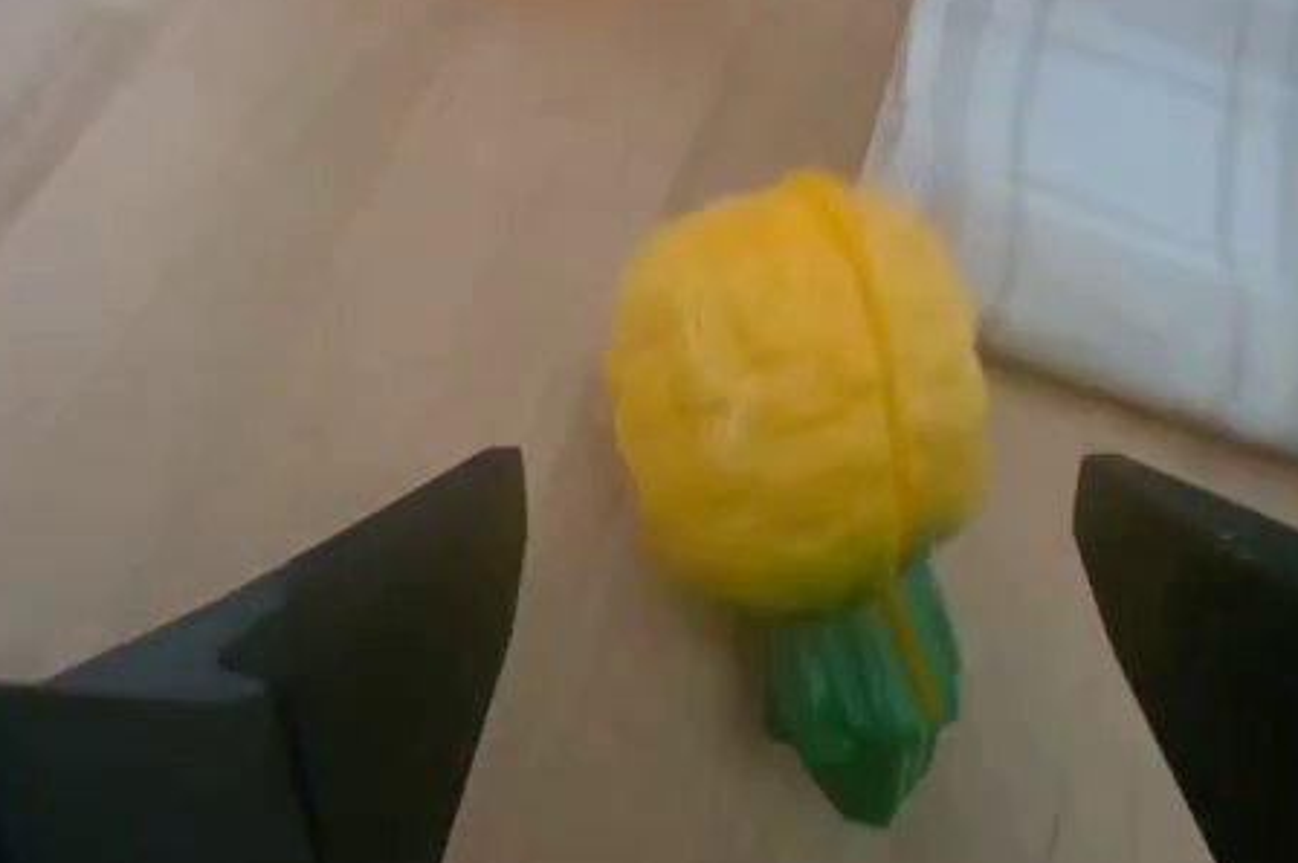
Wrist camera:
(1) how long the yellow toy pineapple @ (798, 409) is, in centimeters? A rough figure will do.
Solution: roughly 8 centimetres
(2) How wide is the yellow toy pineapple @ (798, 409) where the fingers would close on it, in centimeters? A rough figure will do.
Solution: roughly 4 centimetres
(3) Camera-to-yellow toy pineapple @ (798, 409) range, in centimeters? A rough figure will do.
Solution: roughly 11 centimetres
